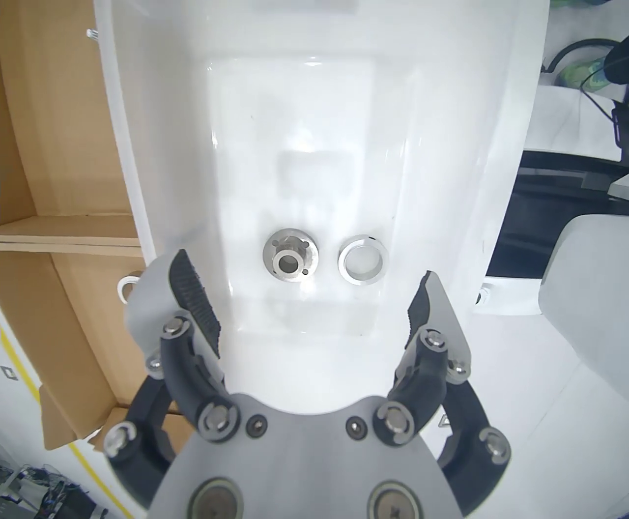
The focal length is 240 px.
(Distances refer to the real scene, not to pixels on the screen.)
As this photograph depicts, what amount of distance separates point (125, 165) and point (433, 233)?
24.7 cm

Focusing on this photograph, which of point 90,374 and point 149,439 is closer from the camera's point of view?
point 149,439

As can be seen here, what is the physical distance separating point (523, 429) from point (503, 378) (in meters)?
0.57

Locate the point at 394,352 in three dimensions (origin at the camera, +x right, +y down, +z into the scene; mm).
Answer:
(109, 110, 285)

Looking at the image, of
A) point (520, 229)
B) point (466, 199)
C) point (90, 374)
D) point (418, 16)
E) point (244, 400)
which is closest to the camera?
point (244, 400)

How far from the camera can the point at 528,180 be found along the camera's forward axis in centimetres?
50.1

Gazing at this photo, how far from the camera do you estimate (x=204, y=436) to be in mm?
55

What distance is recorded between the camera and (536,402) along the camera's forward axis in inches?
47.31

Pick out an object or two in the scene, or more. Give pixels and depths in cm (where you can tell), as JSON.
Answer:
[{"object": "flanged hub", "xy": [289, 255], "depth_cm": 22.3}, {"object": "plain ring", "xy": [362, 260]}]

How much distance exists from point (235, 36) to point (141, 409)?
24.8cm

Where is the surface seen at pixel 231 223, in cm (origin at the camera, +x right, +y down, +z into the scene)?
(-7.3, -3.8, 23.2)

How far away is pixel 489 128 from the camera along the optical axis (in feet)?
0.62

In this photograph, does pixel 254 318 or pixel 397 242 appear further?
pixel 254 318

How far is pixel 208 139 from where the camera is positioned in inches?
7.86

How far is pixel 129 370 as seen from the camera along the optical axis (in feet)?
1.07

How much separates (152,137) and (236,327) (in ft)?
0.69

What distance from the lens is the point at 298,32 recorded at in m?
0.17

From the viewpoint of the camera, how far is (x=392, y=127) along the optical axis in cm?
19.3
